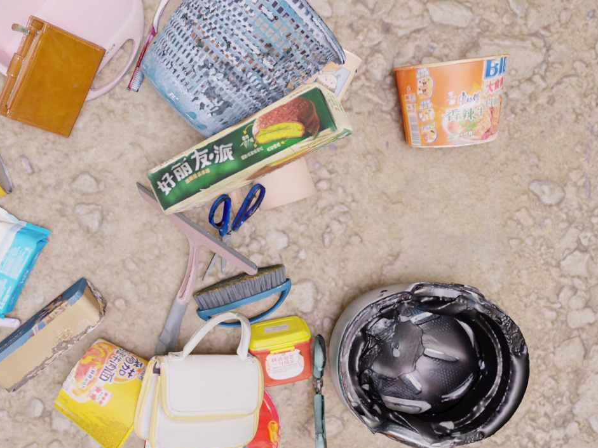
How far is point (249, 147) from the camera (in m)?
0.694
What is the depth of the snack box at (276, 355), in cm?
84.3
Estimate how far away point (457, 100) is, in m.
0.752
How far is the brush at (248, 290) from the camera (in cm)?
84.3
